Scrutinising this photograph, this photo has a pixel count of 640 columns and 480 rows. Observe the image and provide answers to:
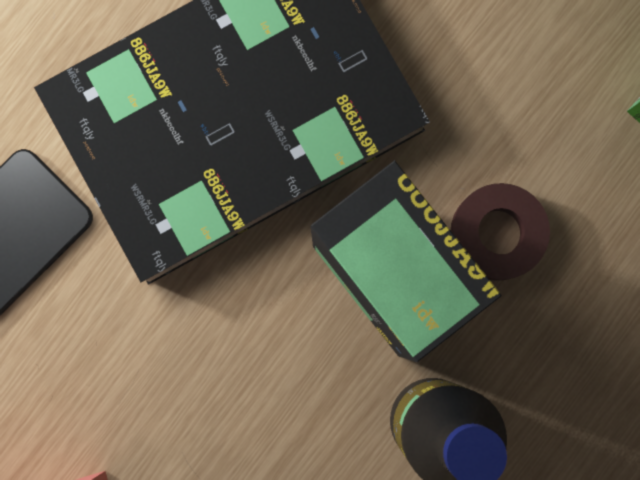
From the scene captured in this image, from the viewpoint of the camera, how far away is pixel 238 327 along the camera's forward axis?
2.647 ft

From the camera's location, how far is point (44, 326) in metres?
0.807

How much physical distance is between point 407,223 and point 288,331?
0.191 metres

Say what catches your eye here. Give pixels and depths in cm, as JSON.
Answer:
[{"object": "box", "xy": [402, 264], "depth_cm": 64.3}]

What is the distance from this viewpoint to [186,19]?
0.790 meters

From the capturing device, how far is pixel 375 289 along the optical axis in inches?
25.27

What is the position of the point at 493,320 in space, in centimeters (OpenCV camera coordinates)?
(12.2, 5.7, 80.7)

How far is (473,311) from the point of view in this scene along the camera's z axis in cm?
64.1

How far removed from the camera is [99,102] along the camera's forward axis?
2.576 ft

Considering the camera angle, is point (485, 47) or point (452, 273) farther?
point (485, 47)

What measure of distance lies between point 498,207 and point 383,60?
5.08 inches

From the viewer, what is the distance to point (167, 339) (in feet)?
2.645

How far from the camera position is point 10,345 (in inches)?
31.74

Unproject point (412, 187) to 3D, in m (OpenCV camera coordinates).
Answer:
(0.052, -0.030, 0.647)

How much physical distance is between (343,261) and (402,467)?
0.716ft

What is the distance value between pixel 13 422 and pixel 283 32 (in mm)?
331
